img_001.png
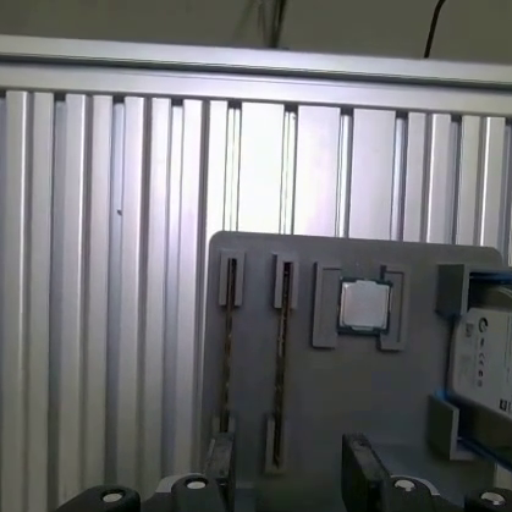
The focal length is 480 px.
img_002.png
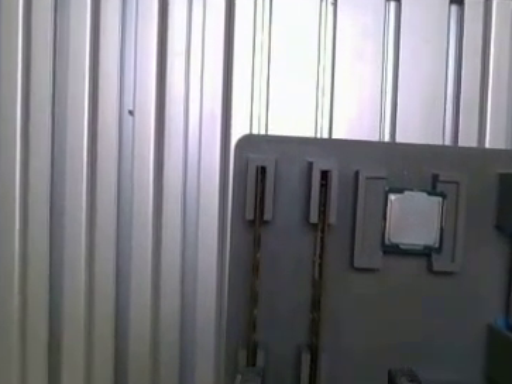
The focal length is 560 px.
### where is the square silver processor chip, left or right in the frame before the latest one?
Right.

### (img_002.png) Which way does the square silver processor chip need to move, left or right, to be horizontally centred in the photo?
Left.

